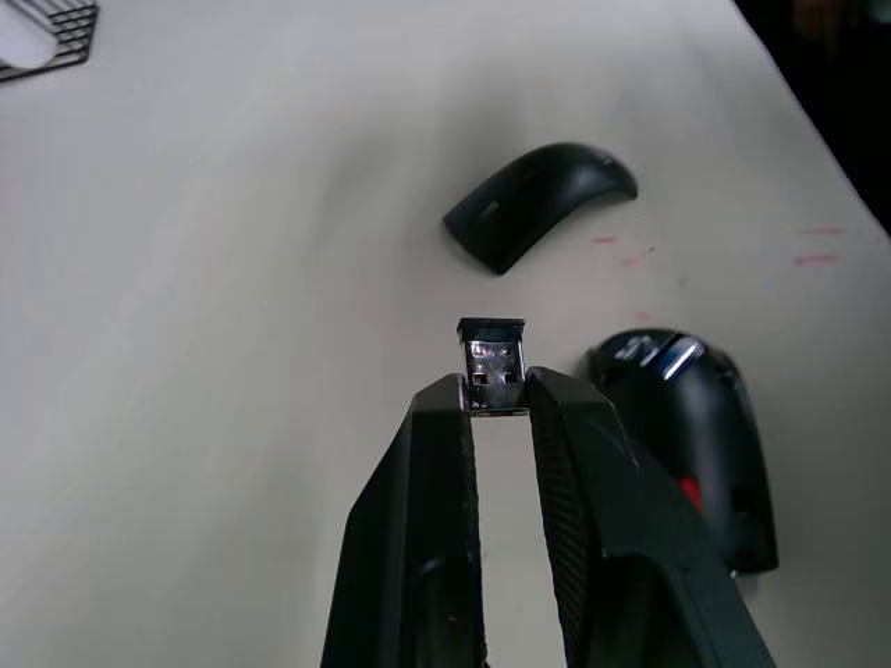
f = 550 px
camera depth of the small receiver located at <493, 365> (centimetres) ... 10.1
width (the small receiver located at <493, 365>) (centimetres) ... 1.0
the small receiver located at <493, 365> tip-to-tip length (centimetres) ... 1.8
